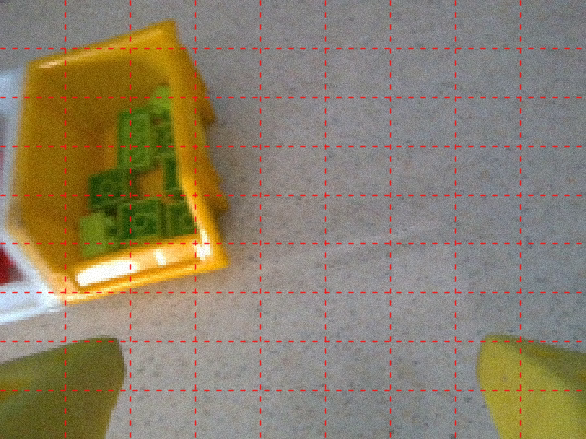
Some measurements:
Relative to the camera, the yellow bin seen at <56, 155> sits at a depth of 270 mm.
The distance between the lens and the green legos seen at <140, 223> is 268 mm.
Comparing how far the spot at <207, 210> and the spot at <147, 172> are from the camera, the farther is the spot at <147, 172>.
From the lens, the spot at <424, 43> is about 312 mm away.
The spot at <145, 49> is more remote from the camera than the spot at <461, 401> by 55 mm.
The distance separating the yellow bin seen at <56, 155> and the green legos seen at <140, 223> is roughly 83 mm.
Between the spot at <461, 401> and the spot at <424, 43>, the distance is 284 mm.
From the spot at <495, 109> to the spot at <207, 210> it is 233 mm.
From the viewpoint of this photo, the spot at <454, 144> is 273 mm away.
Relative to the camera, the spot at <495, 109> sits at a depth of 278 mm.
